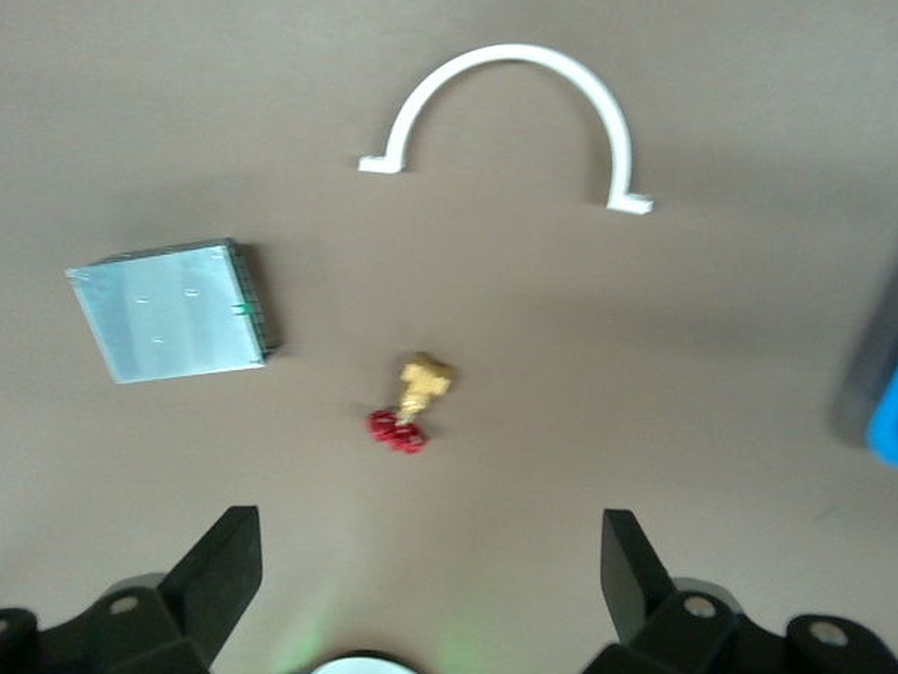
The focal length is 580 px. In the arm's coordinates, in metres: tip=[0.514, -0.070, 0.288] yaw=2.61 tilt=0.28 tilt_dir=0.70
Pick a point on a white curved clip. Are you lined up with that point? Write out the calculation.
White curved clip: at (511, 53)
Going straight down, the gripper lands at: (489, 270)
Error right in the picture ≈ 0.016 m
Error up in the picture ≈ 0.148 m
Picture right, in the arm's axes = (cos(yaw), sin(yaw)) = (cos(2.61), sin(2.61)) = (-0.862, 0.507)
Picture up, in the arm's axes = (-sin(yaw), cos(yaw)) = (-0.507, -0.862)
Move = error right × picture right + error up × picture up = 0.016 × (-0.862, 0.507) + 0.148 × (-0.507, -0.862) = (-0.089, -0.119) m
New position = tip + move = (0.514, -0.070) + (-0.089, -0.119) = (0.425, -0.189) m
Length of the move = √((-0.089)² + (-0.119)²) = 0.149 m
Lined up (within 0.02 m)? 0.149 ≥ 0.02, so no
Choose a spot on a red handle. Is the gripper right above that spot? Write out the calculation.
Red handle: at (398, 432)
Going straight down, the gripper lands at: (489, 270)
Error right in the picture ≈ -0.072 m
Error up in the picture ≈ -0.128 m
Picture right, in the arm's axes = (cos(yaw), sin(yaw)) = (cos(2.61), sin(2.61)) = (-0.862, 0.507)
Picture up, in the arm's axes = (-sin(yaw), cos(yaw)) = (-0.507, -0.862)
Move = error right × picture right + error up × picture up = -0.072 × (-0.862, 0.507) + (-0.128) × (-0.507, -0.862) = (0.127, 0.074) m
New position = tip + move = (0.514, -0.070) + (0.127, 0.074) = (0.641, 0.004) m
Length of the move = √(0.127² + 0.074²) = 0.147 m
Lined up (within 0.02 m)? 0.147 ≥ 0.02, so no
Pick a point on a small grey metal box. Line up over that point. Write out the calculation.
Small grey metal box: at (169, 310)
Going straight down, the gripper lands at: (489, 270)
Error right in the picture ≈ -0.241 m
Error up in the picture ≈ -0.024 m
Picture right, in the arm's axes = (cos(yaw), sin(yaw)) = (cos(2.61), sin(2.61)) = (-0.862, 0.507)
Picture up, in the arm's axes = (-sin(yaw), cos(yaw)) = (-0.507, -0.862)
Move = error right × picture right + error up × picture up = -0.241 × (-0.862, 0.507) + (-0.024) × (-0.507, -0.862) = (0.220, -0.101) m
New position = tip + move = (0.514, -0.070) + (0.220, -0.101) = (0.734, -0.171) m
Length of the move = √(0.220² + (-0.101)²) = 0.242 m
Lined up before moving (within 0.02 m)? 0.242 ≥ 0.02, so no
